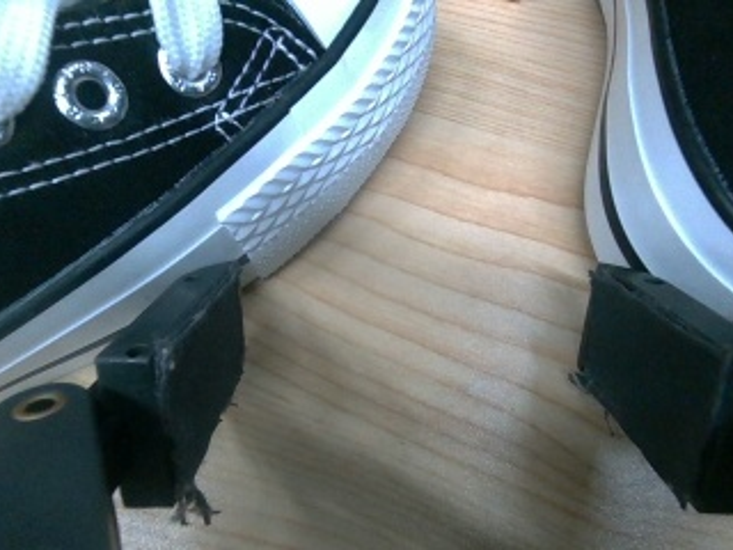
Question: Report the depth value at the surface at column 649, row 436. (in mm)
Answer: The distance from the camera to the surface at column 649, row 436 is 73 millimetres.

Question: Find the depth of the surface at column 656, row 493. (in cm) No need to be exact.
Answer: From the lens, the surface at column 656, row 493 is about 9 centimetres away.

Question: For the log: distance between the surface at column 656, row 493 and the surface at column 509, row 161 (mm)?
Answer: The real-world distance between the surface at column 656, row 493 and the surface at column 509, row 161 is approximately 82 millimetres.

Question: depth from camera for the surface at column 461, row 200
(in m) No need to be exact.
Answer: Measured from the camera, the surface at column 461, row 200 is 0.12 metres away.

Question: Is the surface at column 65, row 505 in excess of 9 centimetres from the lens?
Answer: no

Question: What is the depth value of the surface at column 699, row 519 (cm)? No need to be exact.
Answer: The range from the camera to the surface at column 699, row 519 is 9 centimetres.

